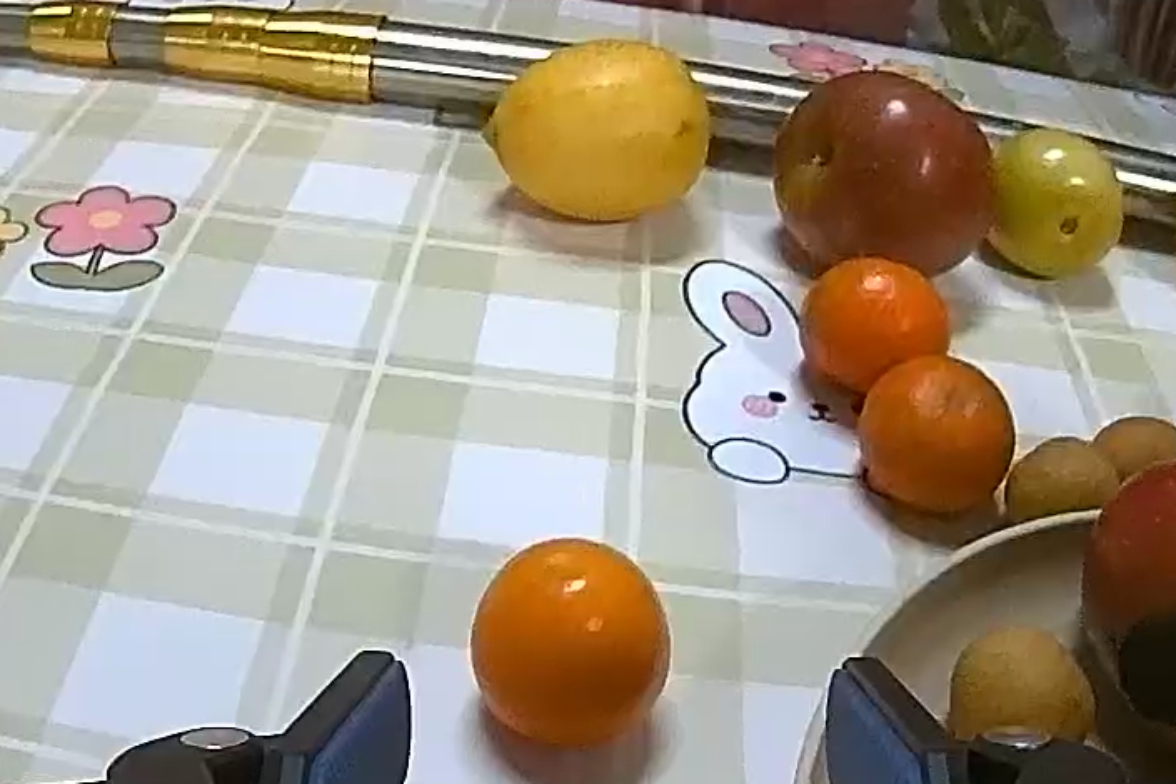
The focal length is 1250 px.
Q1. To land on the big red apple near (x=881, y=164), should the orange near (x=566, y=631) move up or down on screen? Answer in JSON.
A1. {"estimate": "up"}

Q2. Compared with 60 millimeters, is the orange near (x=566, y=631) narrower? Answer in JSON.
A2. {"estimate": true}

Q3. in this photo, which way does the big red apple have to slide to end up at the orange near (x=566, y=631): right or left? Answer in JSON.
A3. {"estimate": "left"}

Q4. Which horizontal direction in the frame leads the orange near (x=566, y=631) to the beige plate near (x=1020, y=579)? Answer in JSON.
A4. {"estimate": "right"}

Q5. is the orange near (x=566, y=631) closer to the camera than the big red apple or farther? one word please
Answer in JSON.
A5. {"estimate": "closer"}

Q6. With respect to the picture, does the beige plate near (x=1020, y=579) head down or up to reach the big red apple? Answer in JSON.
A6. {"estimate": "up"}

